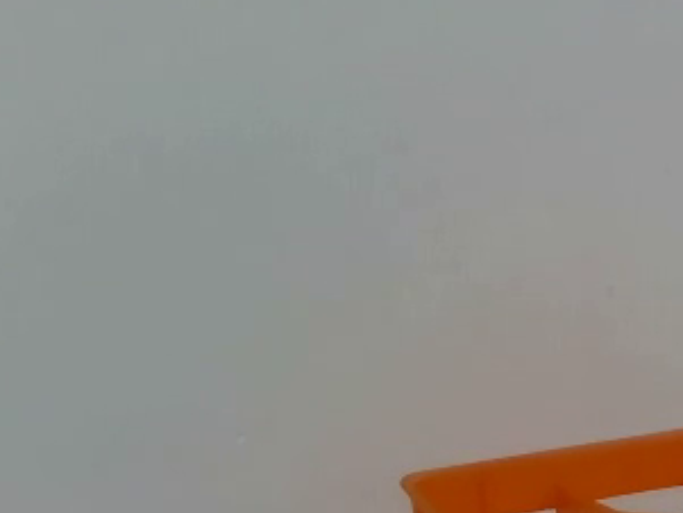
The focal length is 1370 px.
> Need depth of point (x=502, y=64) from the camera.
26.6 inches, roughly.
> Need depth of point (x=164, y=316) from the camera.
24.9 inches, roughly.
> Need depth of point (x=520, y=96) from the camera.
26.8 inches, roughly.
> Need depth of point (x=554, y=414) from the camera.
28.2 inches, roughly.
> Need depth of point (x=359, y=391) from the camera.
26.5 inches, roughly.
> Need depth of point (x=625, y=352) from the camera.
28.5 inches, roughly.
